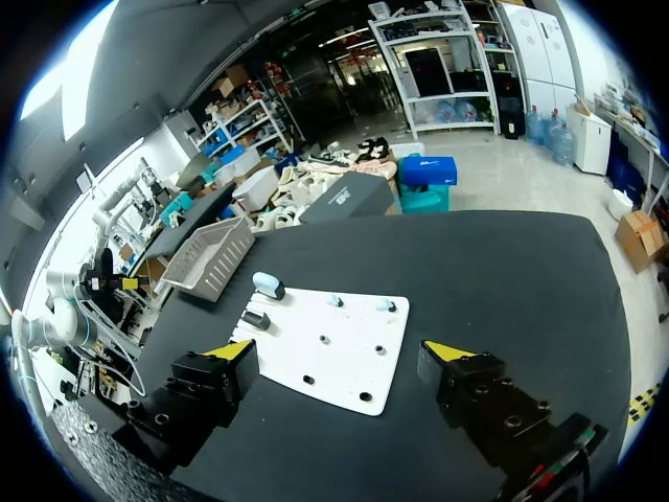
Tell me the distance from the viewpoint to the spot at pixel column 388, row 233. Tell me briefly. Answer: Maybe 393 mm.
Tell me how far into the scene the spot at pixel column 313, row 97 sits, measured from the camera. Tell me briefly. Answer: Somewhere near 3317 mm.
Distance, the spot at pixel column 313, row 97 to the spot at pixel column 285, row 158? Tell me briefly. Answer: That's roughly 1538 mm.
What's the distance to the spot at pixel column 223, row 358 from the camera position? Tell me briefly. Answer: Depth: 72 mm.
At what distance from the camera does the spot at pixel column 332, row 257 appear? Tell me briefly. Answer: 410 mm, roughly.
